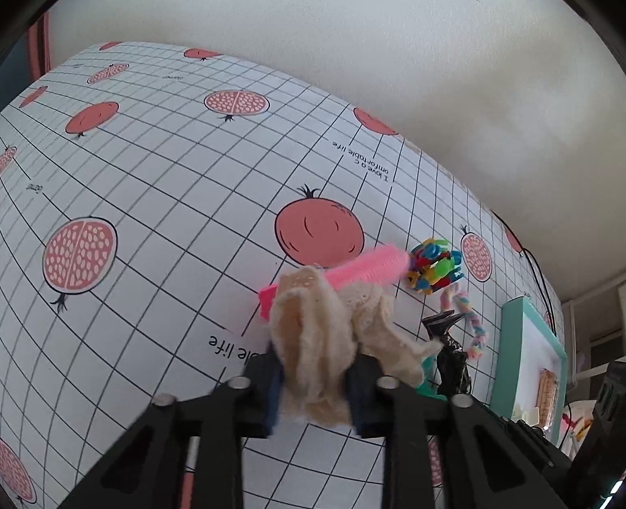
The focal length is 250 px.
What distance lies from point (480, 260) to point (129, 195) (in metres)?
0.357

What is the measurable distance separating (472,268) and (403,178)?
0.127 metres

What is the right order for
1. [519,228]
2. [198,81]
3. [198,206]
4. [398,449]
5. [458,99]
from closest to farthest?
1. [398,449]
2. [198,206]
3. [198,81]
4. [458,99]
5. [519,228]

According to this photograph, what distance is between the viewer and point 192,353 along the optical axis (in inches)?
4.78

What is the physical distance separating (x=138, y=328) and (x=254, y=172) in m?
0.144

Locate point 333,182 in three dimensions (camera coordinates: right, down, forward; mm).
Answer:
(18, -64, 215)

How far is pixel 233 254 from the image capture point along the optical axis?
0.156 metres

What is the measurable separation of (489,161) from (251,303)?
1.388 ft

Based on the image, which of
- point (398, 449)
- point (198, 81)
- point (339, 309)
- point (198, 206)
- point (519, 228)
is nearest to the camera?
point (398, 449)

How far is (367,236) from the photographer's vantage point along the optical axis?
201mm

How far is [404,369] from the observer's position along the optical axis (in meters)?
0.104

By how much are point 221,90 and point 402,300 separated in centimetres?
29.4

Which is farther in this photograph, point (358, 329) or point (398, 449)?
point (358, 329)

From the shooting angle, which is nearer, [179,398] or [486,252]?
[179,398]

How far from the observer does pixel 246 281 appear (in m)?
0.152

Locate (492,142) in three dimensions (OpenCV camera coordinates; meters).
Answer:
(0.288, -0.187, 0.296)

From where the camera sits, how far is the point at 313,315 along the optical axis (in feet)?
0.313

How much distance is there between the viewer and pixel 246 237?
165mm

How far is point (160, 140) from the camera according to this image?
0.579 feet

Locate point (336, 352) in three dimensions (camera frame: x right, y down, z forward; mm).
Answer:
(9, 37, 91)

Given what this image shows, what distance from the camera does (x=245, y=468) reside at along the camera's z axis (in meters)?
0.100

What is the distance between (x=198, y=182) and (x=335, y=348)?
6.08 inches

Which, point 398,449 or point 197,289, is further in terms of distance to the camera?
point 197,289
